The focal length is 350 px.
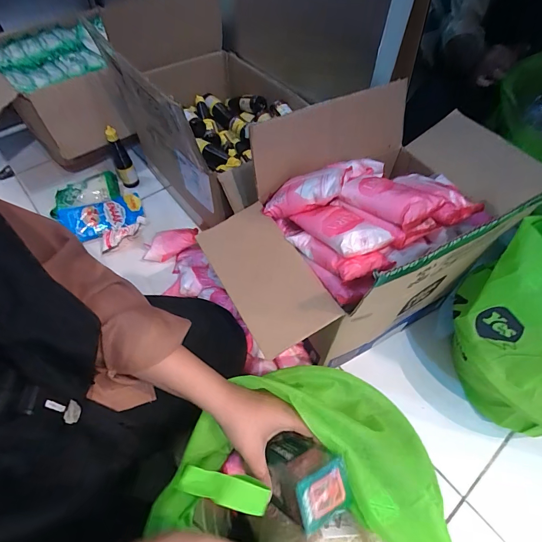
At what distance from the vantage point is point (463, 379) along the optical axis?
2.046 ft

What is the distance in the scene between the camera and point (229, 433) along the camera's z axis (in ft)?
1.255

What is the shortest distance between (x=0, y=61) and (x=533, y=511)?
1479 millimetres

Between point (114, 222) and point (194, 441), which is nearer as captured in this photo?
point (194, 441)

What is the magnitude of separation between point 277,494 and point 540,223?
0.505m

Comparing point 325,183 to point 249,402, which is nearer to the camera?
point 249,402

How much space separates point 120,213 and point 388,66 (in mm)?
694

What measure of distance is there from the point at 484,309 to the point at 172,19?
3.934 feet

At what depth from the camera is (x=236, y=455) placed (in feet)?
1.413

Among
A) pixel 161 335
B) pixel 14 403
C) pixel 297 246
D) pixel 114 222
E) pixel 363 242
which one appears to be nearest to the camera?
pixel 14 403

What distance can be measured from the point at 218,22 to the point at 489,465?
1.184 m

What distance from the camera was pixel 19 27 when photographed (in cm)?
97.5

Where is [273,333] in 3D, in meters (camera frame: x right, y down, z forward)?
(0.004, 0.079, 0.437)

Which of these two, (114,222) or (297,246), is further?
(114,222)

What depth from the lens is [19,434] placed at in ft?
0.867

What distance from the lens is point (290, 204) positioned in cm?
50.8

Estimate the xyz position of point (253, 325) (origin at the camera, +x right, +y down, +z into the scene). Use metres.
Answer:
(-0.023, 0.070, 0.447)

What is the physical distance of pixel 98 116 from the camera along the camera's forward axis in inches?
33.13

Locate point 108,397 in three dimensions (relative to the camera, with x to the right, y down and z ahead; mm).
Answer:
(-207, 161, 442)

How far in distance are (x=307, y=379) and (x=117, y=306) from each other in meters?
0.288

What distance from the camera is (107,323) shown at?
351 mm

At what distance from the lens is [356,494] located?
35.8 cm

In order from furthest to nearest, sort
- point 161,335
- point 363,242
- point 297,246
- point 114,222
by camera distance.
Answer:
point 114,222 → point 297,246 → point 363,242 → point 161,335
